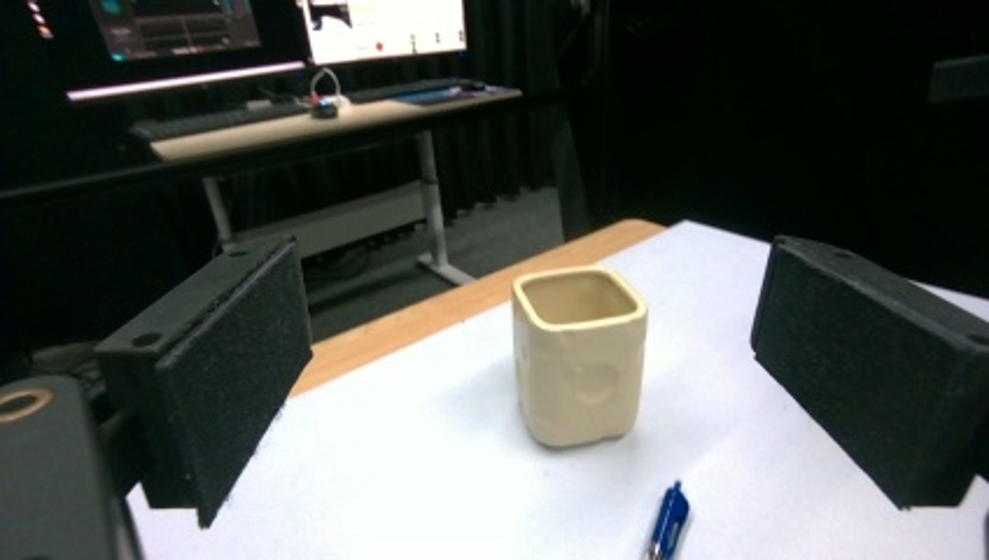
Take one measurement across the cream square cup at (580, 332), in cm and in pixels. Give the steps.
Physical span ~ 12.8 cm
Edge pixels: (578, 267), (585, 441)
Apparent span = sqrt((585 - 578)**2 + (441 - 267)**2) = 174 px
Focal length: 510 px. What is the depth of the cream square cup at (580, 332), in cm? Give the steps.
Depth = focal length * physical span / apparent span = 510 * 12.8 / 174 = 37.5 cm
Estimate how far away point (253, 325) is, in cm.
8.1
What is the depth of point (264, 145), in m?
1.05
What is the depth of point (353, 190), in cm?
214.1
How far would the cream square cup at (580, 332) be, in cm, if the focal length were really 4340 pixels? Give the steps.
Depth = focal length * physical span / apparent span = 4340 * 12.8 / 174 = 319.3 cm
